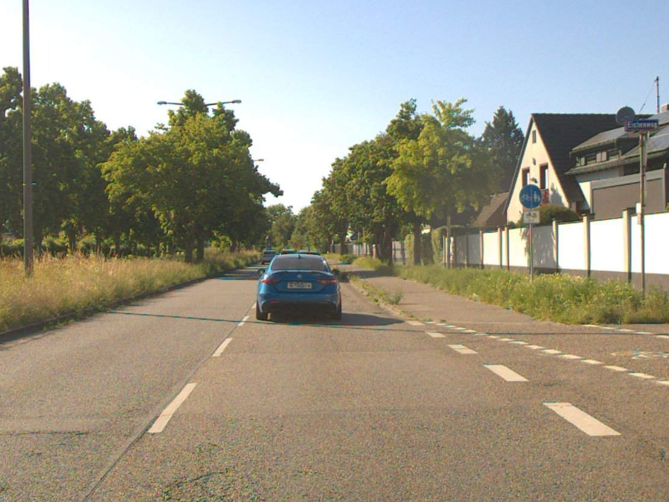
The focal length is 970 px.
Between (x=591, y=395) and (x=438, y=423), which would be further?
(x=591, y=395)

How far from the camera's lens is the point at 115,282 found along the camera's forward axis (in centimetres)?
2803

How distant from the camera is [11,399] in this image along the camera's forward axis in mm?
9815

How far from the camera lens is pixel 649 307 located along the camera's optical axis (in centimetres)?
1794

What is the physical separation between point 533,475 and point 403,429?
1.68m

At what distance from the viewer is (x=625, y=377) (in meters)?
10.9

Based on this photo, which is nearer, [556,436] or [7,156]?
[556,436]

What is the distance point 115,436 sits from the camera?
26.2 feet

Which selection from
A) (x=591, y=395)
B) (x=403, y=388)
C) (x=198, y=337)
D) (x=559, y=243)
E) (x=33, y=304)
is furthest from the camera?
(x=559, y=243)

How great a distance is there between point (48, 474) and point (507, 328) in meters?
12.3

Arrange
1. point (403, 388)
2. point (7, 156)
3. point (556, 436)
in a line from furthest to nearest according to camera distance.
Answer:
1. point (7, 156)
2. point (403, 388)
3. point (556, 436)

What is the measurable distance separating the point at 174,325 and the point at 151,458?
43.1 feet

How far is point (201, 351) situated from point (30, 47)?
14.9m

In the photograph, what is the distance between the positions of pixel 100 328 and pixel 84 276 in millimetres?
10984

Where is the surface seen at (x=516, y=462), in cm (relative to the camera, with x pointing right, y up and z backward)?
(126, -139, -675)

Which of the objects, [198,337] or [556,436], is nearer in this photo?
[556,436]

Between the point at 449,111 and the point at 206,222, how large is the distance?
28509mm

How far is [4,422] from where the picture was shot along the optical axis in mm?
8387

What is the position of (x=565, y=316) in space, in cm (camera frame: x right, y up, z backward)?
(445, -120, -1886)

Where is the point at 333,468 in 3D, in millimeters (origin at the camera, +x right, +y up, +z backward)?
(-5, -1416, -6664)

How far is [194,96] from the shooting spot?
69079mm

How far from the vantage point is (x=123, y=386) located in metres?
10.7

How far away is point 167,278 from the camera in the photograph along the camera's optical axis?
1486 inches
